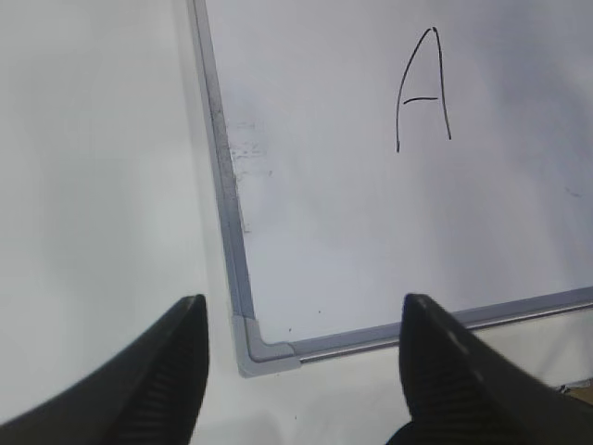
How far away does the surface at (571, 408) sit from the point where this was shot in mm? Answer in JSON.

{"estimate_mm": 70}

Roughly how far is the surface at (346, 85) from the surface at (395, 353) in the actual scene in mm? Answer in JSON.

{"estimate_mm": 239}

What's the z-distance of the surface at (395, 353) from the camera in mm? Answer in JSON.

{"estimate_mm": 369}

Depth estimate for the surface at (346, 85), please. Measure in mm. Answer in JSON.

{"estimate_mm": 423}

How far into the scene is the surface at (51, 154), counting from the camera in mm? Answer in JSON.

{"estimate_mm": 389}

From this vantage point, how far off is the surface at (203, 193) in mm? Answer in JSON.

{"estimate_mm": 391}

